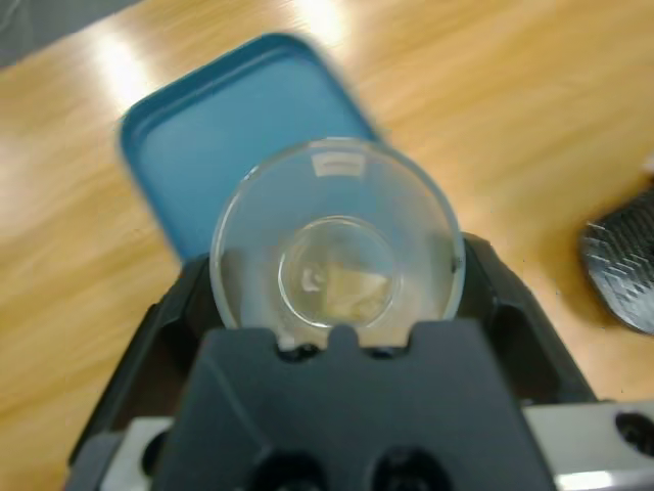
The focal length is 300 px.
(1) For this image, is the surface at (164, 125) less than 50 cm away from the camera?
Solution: Yes
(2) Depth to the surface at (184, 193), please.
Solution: Roughly 22.7 cm
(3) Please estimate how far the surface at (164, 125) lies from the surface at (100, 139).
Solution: Roughly 5.1 cm
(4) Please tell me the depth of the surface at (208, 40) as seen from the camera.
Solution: Roughly 24.5 cm
